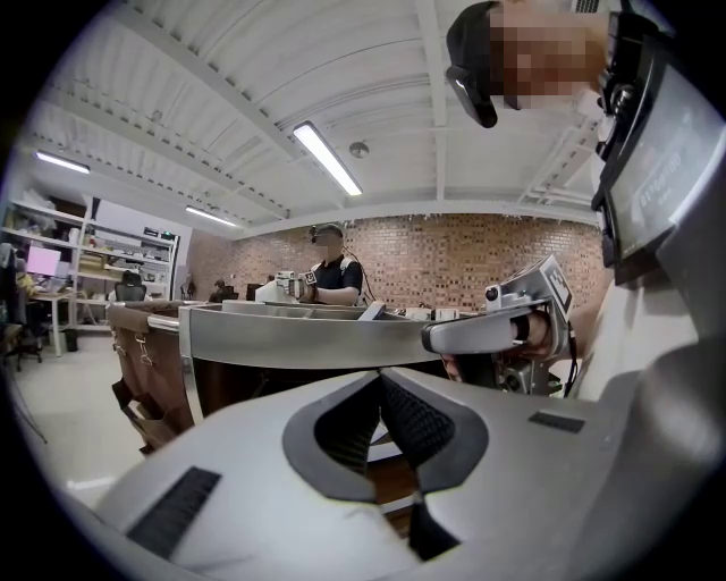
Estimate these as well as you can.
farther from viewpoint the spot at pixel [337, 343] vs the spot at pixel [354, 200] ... the spot at pixel [354, 200]
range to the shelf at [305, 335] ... 0.8 feet
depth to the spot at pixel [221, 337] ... 0.7 feet
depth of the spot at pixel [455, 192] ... 7.6 feet
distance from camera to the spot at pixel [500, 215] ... 7.2 feet
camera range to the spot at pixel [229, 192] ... 7.2 feet
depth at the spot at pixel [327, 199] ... 9.1 feet
